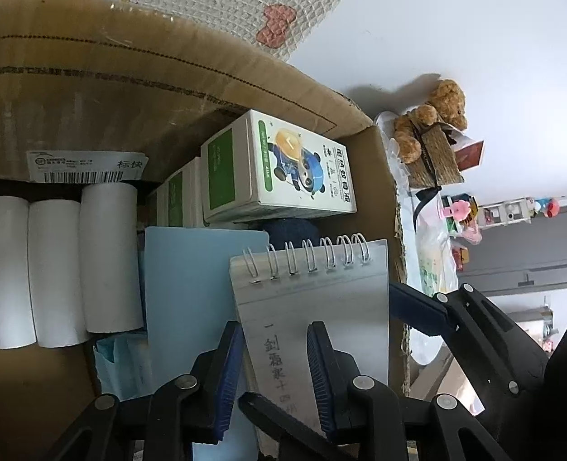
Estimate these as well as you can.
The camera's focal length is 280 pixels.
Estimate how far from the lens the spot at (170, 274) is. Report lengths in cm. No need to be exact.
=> The depth is 11 centimetres.
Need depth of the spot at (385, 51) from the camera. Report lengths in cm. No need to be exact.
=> I'd estimate 44 centimetres.
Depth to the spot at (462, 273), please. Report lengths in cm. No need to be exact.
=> Approximately 258 centimetres.
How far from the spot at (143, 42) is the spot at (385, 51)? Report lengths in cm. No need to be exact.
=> Just about 53 centimetres.
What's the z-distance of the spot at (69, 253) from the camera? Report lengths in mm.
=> 147 millimetres.
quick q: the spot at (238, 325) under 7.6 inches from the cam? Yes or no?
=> yes
